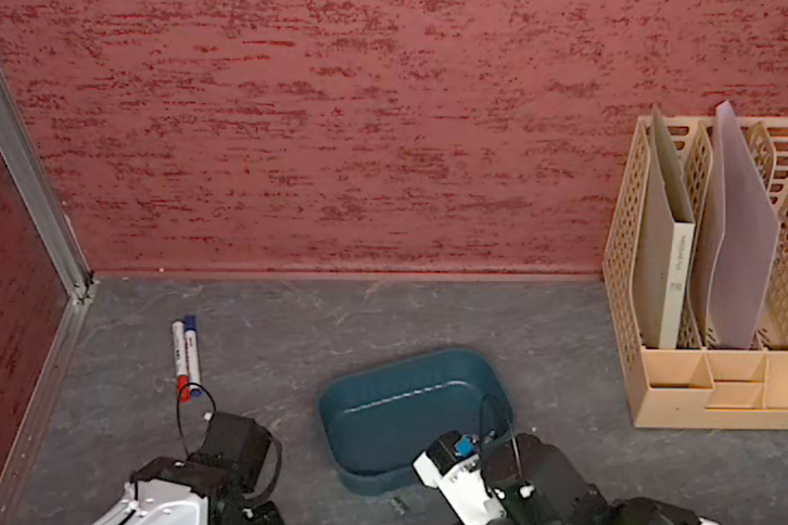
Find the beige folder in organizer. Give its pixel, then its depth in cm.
(668, 222), 88.0 cm
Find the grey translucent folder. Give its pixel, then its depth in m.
(738, 259), 1.050 m
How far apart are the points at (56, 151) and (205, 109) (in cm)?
23.4
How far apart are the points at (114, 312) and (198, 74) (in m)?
0.40
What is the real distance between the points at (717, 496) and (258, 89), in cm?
78.5
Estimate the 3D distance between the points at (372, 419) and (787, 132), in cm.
68.0
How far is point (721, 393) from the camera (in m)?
1.01
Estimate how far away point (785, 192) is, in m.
1.13
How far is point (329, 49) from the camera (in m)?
0.97
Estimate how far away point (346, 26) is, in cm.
94.4
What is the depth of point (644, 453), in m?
1.03
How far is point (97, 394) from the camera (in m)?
1.10
